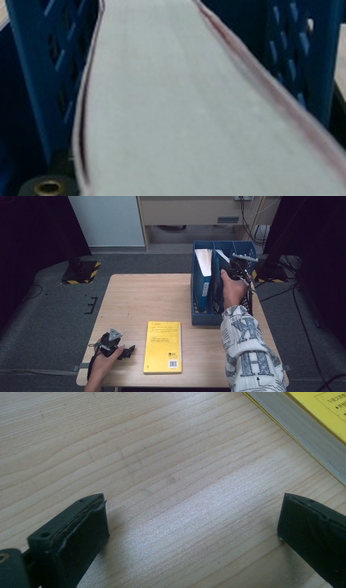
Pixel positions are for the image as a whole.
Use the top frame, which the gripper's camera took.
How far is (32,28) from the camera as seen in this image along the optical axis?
4.30 inches

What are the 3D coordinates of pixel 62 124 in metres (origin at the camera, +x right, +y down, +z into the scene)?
(-0.039, 0.009, 0.129)

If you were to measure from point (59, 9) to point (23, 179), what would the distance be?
0.230 ft

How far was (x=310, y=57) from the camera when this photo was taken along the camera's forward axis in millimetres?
107

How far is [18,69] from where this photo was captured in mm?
127

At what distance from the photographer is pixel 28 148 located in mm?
145

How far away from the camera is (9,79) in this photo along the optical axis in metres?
0.123

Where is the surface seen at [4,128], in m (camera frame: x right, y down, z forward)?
(-0.061, 0.011, 0.127)

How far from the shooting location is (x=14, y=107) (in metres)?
0.130

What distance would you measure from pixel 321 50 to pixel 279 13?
6.0 centimetres

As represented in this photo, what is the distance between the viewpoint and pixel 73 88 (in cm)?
14.1

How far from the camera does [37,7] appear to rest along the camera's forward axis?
0.373 ft

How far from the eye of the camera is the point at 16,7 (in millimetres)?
100

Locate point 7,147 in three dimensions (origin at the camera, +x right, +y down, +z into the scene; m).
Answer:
(-0.062, 0.018, 0.132)
